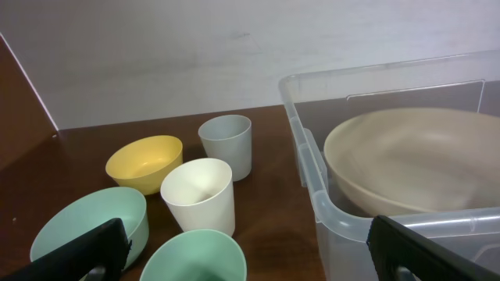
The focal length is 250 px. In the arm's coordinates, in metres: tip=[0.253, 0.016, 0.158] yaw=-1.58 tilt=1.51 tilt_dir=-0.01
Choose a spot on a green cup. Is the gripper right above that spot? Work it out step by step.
Green cup: pixel (200, 256)
Where the gripper would land: below the picture
Gap right in the picture ≈ -0.056 m
Gap up in the picture ≈ 0.071 m
Picture right, in the arm's axes = (cos(yaw), sin(yaw)) = (cos(-1.58), sin(-1.58)) = (-0.009, -1.000)
Picture up, in the arm's axes = (-sin(yaw), cos(yaw)) = (1.000, -0.009)
Move = gap right · picture right + gap up · picture up = -0.056 · (-0.009, -1.000) + 0.071 · (1.000, -0.009) = (0.072, 0.055) m
New position = tip + move = (0.253, 0.016) + (0.072, 0.055) = (0.325, 0.071) m
Distance to move = √(0.072² + 0.055²) = 0.091 m
Lined up (within 0.02 m)? 0.091 ≥ 0.02, so no
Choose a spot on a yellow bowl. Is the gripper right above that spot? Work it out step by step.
Yellow bowl: pixel (139, 165)
Where the gripper would land: below the picture
Gap right in the picture ≈ -0.216 m
Gap up in the picture ≈ 0.299 m
Picture right, in the arm's axes = (cos(yaw), sin(yaw)) = (cos(-1.58), sin(-1.58)) = (-0.009, -1.000)
Picture up, in the arm's axes = (-sin(yaw), cos(yaw)) = (1.000, -0.009)
Move = gap right · picture right + gap up · picture up = -0.216 · (-0.009, -1.000) + 0.299 · (1.000, -0.009) = (0.301, 0.213) m
New position = tip + move = (0.253, 0.016) + (0.301, 0.213) = (0.554, 0.229) m
Distance to move = √(0.301² + 0.213²) = 0.369 m
Lined up (within 0.02 m)? 0.369 ≥ 0.02, so no
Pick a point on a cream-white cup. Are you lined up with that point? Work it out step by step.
Cream-white cup: pixel (197, 186)
Where the gripper would land: below the picture
Gap right in the picture ≈ -0.079 m
Gap up in the picture ≈ 0.175 m
Picture right, in the arm's axes = (cos(yaw), sin(yaw)) = (cos(-1.58), sin(-1.58)) = (-0.009, -1.000)
Picture up, in the arm's axes = (-sin(yaw), cos(yaw)) = (1.000, -0.009)
Move = gap right · picture right + gap up · picture up = -0.079 · (-0.009, -1.000) + 0.175 · (1.000, -0.009) = (0.176, 0.077) m
New position = tip + move = (0.253, 0.016) + (0.176, 0.077) = (0.429, 0.093) m
Distance to move = √(0.176² + 0.077²) = 0.192 m
Lined up (within 0.02 m)? 0.192 ≥ 0.02, so no
